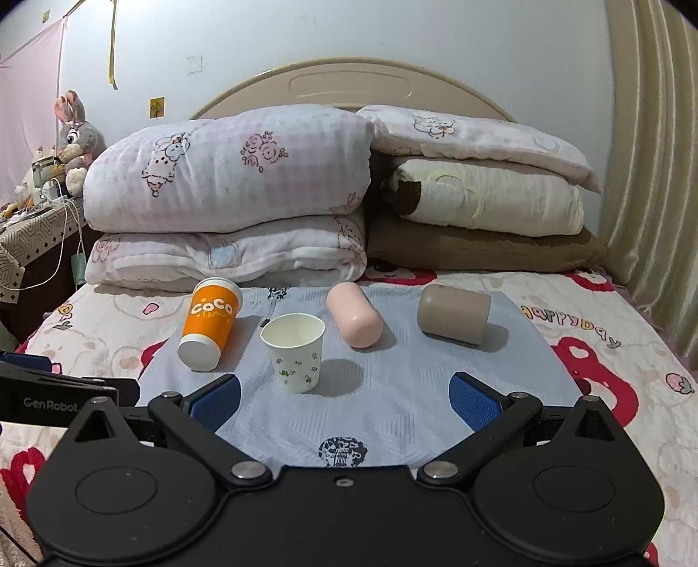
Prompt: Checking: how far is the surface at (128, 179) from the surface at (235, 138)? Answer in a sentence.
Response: The surface at (128, 179) and the surface at (235, 138) are 23.3 cm apart.

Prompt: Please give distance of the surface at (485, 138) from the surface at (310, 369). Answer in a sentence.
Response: From the surface at (485, 138) to the surface at (310, 369) it is 60.2 cm.

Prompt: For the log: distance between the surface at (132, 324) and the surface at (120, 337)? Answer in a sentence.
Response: The distance of the surface at (132, 324) from the surface at (120, 337) is about 4.0 cm.

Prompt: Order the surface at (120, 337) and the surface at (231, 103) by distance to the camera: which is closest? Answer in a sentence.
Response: From the camera's viewpoint, the closer of the surface at (120, 337) and the surface at (231, 103) is the surface at (120, 337).

